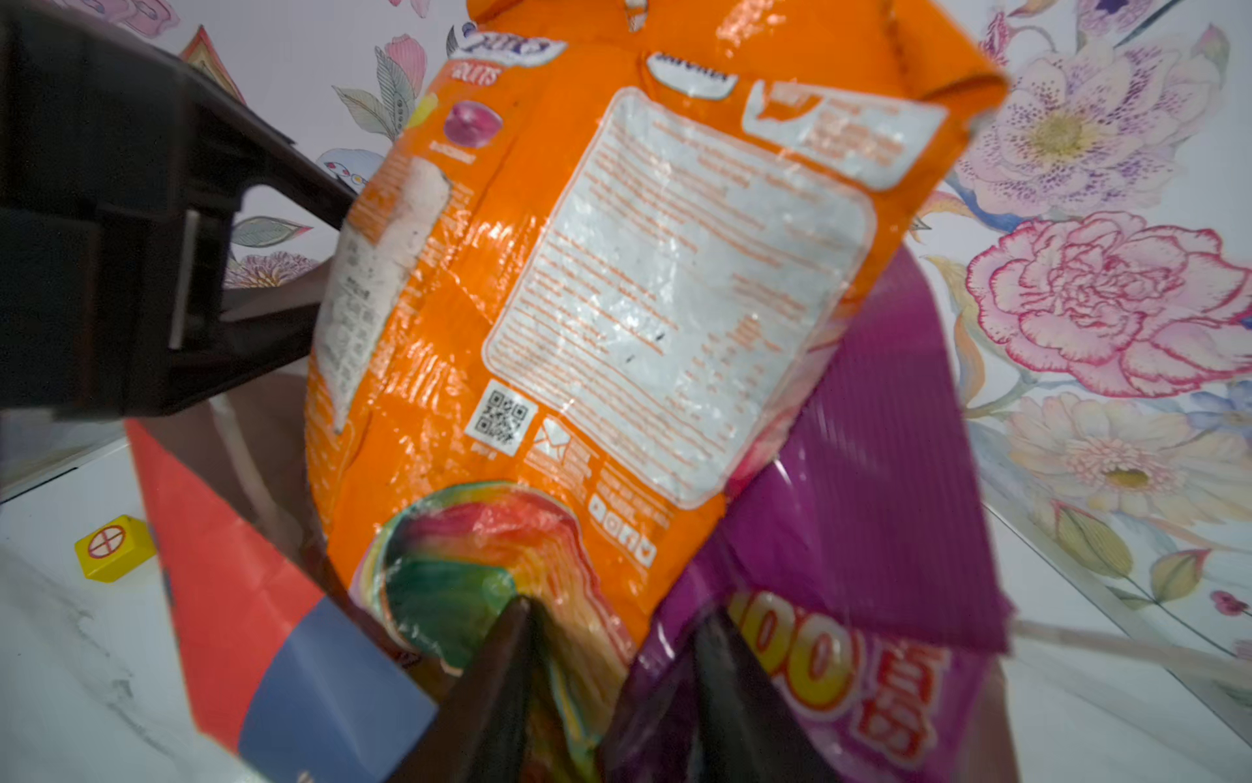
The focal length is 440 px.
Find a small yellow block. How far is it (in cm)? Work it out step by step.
Location: (115, 547)
Endpoints: (101, 527), (127, 571)
Size in pixels = √((127 - 101)² + (571 - 527)²) = 51 px
True size ≈ 3.4 cm
Depth = focal length × true size / size in pixels = 440 × 3.4 / 51 = 29.3 cm
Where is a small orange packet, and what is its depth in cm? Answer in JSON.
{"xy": [632, 213], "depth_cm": 8.5}
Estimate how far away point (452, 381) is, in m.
0.093
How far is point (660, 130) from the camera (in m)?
0.083
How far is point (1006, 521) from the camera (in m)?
0.404
